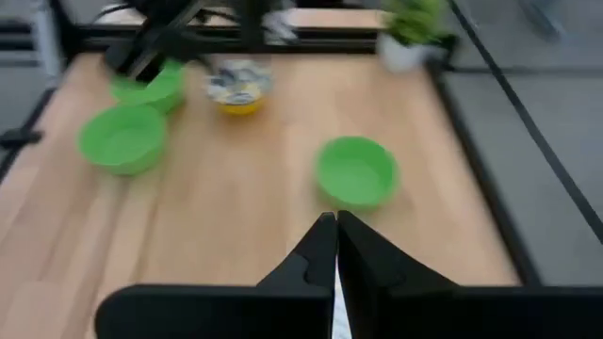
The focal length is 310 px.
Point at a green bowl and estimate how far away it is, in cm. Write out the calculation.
Location: (356, 168)
Opposite edges: (316, 172), (398, 172)
Span in the image = 398 - 316 = 82 px
True span ~ 12.1 cm
Depth = focal length * true span / span in the image = 310 * 12.1 / 82 = 45.7 cm
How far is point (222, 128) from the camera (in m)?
0.542
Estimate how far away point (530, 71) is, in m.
2.165
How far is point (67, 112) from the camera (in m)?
0.549
